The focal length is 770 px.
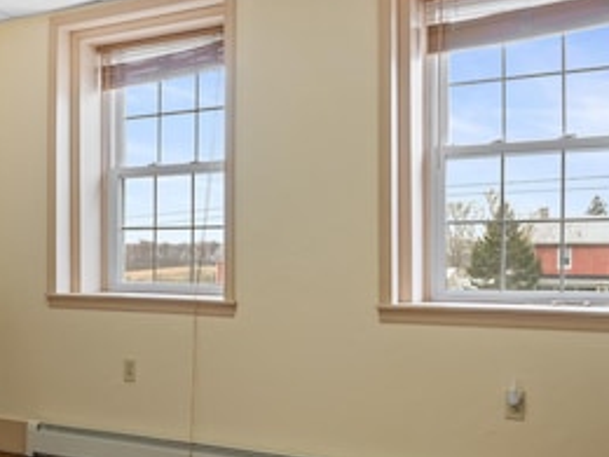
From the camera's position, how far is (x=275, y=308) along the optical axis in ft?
11.9

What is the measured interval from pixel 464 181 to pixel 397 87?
506 millimetres

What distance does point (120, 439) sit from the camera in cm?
379

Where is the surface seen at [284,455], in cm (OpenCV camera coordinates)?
(-10, 106, 353)

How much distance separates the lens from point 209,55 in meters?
3.97

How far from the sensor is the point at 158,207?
4116mm

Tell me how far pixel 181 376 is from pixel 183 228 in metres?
0.78

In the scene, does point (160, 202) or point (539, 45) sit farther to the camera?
point (160, 202)

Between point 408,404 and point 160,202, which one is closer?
point 408,404

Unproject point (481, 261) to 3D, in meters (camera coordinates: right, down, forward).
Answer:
(0.74, 0.15, 3.48)

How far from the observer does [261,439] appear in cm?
361

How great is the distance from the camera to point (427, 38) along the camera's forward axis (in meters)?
3.59

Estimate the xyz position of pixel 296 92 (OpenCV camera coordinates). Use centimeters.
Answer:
(-6, -62, 363)

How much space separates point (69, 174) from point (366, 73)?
173 centimetres

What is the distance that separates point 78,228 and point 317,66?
1576 mm

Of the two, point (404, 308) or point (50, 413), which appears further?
point (50, 413)

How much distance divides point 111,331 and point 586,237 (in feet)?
7.49

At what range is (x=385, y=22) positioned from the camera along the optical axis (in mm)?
3481

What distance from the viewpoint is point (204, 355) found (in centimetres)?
374

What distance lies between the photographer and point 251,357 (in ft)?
12.0

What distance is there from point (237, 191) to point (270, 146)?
26cm
